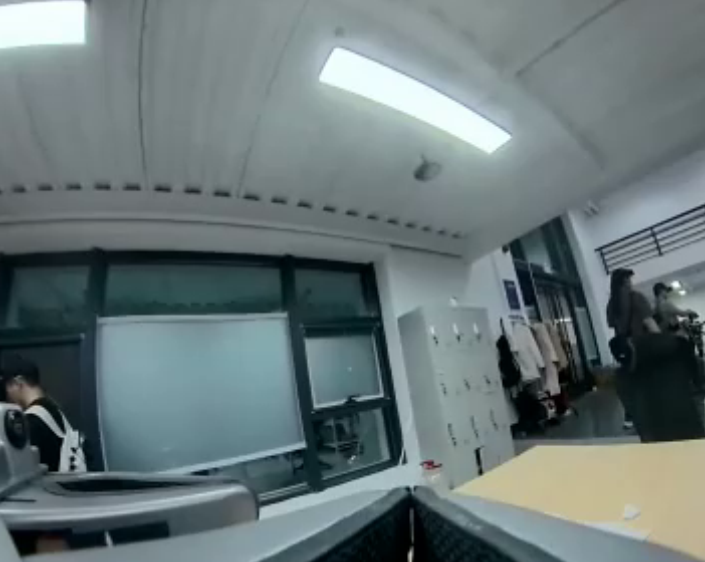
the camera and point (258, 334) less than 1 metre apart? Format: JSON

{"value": false}

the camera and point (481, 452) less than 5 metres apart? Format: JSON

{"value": true}

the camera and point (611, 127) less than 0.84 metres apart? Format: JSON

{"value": false}

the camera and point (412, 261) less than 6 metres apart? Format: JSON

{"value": true}

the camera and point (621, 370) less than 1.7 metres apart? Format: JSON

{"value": true}

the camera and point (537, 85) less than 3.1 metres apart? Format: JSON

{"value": true}

